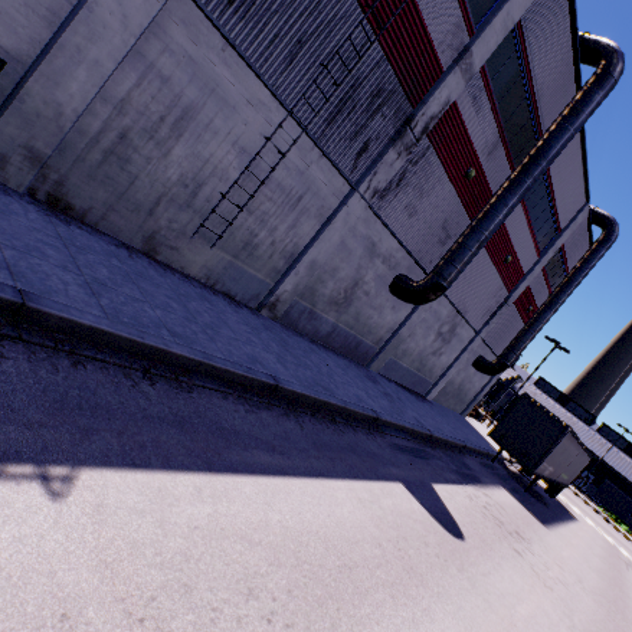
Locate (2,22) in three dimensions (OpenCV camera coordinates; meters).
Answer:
(-5.00, -4.72, 7.77)

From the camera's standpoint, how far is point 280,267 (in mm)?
14412

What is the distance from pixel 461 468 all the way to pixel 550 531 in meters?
5.62

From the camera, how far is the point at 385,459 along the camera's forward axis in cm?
1128

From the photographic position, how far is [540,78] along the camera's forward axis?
16743mm

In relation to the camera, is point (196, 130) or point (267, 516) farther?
point (196, 130)

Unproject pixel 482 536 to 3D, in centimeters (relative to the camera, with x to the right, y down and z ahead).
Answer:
(423, 554, 1135)

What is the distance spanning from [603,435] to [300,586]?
3235 inches

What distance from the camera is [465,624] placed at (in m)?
6.77

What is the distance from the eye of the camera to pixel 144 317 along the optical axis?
788 cm

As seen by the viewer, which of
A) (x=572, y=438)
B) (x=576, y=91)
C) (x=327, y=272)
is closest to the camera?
(x=327, y=272)

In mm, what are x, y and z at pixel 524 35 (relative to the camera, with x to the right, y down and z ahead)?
(7071, -9472, 14927)

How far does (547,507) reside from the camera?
978 inches

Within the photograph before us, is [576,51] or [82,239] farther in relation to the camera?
[576,51]

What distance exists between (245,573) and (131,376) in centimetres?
311

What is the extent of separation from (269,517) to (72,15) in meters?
8.65

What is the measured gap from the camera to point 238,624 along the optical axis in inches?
159

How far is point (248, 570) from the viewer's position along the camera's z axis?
4701mm

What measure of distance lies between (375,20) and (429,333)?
49.3 feet

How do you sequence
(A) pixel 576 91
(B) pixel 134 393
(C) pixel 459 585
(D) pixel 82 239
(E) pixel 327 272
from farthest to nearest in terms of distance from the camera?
(A) pixel 576 91
(E) pixel 327 272
(D) pixel 82 239
(C) pixel 459 585
(B) pixel 134 393

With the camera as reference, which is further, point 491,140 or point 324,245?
point 491,140

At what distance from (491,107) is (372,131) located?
5687 millimetres

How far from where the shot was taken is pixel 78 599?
3348 millimetres
